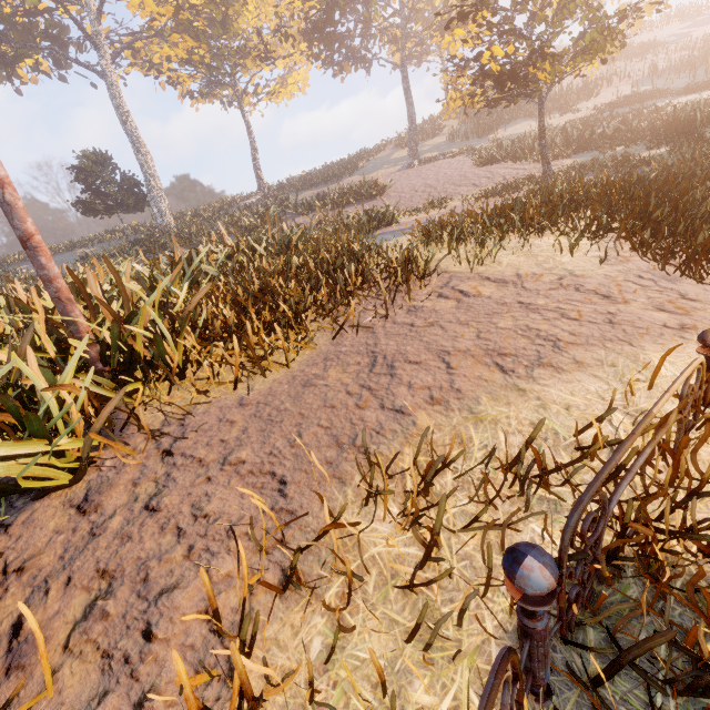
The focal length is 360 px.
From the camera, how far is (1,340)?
3879mm

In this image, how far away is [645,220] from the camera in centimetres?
466

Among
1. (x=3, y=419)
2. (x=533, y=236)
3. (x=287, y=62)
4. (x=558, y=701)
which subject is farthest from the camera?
(x=287, y=62)

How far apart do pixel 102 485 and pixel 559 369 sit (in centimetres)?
340

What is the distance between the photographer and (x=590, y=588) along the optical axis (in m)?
1.54

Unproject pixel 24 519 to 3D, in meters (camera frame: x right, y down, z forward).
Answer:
(-2.27, 1.13, 2.45)

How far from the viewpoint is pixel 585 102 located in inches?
1061

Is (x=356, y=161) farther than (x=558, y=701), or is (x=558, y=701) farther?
(x=356, y=161)

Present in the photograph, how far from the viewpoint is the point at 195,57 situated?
1012 inches

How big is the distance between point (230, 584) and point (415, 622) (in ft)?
3.04

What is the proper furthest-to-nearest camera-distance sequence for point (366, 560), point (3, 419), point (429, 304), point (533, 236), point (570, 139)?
point (570, 139) > point (533, 236) > point (429, 304) > point (3, 419) > point (366, 560)

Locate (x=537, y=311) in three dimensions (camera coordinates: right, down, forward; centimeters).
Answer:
(175, -42, 340)

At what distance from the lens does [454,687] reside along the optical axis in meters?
1.39

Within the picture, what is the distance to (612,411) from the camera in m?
1.91

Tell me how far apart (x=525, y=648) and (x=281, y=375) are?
8.18 feet

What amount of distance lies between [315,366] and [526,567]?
234cm

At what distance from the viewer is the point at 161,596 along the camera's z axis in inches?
68.5

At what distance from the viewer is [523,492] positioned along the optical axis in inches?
69.7

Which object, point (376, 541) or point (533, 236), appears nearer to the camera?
point (376, 541)

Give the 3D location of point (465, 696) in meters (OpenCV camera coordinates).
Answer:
(0.42, 1.31, 1.36)

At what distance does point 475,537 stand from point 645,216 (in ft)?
17.4

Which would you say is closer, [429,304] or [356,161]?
[429,304]

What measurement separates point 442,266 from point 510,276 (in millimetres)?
960
